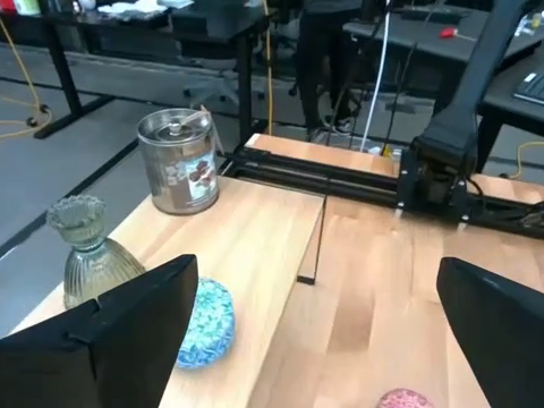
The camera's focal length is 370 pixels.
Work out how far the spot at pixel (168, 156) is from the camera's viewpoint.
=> 14.2 inches.
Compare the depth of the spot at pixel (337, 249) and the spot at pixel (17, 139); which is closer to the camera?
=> The spot at pixel (337, 249).
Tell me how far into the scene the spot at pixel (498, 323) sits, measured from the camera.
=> 3.1 inches.
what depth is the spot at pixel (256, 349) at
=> 11.1 inches.
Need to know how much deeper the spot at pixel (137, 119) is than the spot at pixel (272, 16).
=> 20.5 inches.
